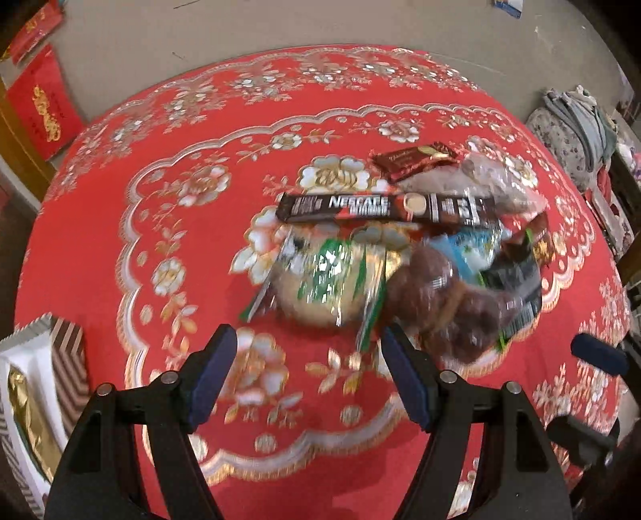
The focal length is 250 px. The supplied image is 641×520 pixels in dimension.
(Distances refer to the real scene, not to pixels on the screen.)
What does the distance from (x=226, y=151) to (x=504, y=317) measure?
9.72 inches

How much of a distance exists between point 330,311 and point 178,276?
0.105 meters

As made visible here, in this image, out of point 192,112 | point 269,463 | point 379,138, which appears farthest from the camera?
point 192,112

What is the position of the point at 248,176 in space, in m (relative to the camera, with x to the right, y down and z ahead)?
(-0.049, -0.071, 0.190)

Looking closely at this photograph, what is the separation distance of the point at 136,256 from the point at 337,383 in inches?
6.70

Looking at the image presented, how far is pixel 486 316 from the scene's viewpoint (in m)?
0.098

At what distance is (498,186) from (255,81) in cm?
33.4

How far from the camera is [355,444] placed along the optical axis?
0.108 m

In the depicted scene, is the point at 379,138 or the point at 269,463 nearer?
the point at 269,463

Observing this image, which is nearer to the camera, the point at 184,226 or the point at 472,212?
the point at 472,212

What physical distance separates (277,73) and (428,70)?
29.6cm

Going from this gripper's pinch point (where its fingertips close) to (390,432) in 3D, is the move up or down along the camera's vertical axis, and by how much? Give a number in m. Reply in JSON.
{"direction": "down", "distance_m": 0.062}

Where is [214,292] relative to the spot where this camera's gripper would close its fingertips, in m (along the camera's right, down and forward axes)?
(-0.059, -0.016, 0.017)

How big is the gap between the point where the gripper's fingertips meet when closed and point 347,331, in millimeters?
24

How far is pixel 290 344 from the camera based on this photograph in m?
0.134

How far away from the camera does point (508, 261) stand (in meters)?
0.122

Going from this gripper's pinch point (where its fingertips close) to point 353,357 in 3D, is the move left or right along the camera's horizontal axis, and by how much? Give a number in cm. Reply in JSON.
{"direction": "right", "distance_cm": 2.6}

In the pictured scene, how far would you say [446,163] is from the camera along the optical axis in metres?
0.189

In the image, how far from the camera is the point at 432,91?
281mm

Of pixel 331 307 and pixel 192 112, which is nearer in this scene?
pixel 331 307

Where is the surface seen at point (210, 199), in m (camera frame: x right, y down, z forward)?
(-0.077, -0.050, 0.181)

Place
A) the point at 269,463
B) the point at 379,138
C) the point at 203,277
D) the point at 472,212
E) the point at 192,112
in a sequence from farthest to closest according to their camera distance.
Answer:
the point at 192,112
the point at 379,138
the point at 203,277
the point at 472,212
the point at 269,463

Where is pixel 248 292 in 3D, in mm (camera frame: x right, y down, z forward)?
(-36, 18, 148)

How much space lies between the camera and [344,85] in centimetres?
27.1

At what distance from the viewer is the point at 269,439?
0.360 ft

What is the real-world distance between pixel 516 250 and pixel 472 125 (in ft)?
0.736

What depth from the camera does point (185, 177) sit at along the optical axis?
7.63 inches
